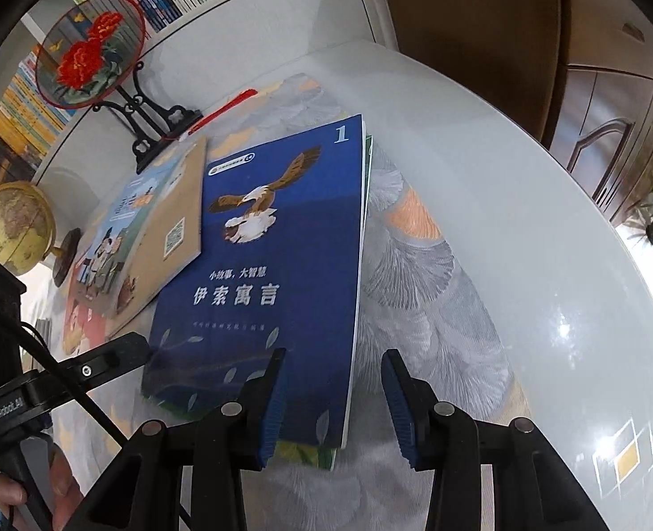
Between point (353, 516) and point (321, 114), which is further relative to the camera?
point (321, 114)

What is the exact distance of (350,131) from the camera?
0.627 feet

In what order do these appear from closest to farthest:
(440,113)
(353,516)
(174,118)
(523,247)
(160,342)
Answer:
(353,516) → (523,247) → (160,342) → (440,113) → (174,118)

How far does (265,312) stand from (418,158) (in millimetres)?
152

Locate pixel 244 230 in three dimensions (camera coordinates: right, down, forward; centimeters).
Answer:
(-5.8, -2.5, 18.8)

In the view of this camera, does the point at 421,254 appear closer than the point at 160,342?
Yes

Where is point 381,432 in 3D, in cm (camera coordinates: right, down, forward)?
(2.6, 8.0, 11.3)

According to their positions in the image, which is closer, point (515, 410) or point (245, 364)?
point (515, 410)

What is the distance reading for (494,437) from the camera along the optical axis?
0.204 feet

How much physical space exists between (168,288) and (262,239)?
94 mm

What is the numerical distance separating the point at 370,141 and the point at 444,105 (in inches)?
3.65

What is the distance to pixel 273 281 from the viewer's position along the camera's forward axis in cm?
15.9

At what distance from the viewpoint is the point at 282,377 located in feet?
0.33

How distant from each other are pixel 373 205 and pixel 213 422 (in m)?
0.15

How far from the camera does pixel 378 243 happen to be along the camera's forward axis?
161 mm

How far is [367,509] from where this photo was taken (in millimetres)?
95

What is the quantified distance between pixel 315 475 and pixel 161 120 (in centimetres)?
52.2

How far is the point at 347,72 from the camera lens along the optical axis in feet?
0.96

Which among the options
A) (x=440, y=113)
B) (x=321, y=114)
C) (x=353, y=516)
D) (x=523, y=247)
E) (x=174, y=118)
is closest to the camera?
(x=353, y=516)

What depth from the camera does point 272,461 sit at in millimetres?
121

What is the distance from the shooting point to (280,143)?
220mm

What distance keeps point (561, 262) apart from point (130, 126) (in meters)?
0.62

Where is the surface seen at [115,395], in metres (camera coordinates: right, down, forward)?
(-0.199, 0.116, 0.180)
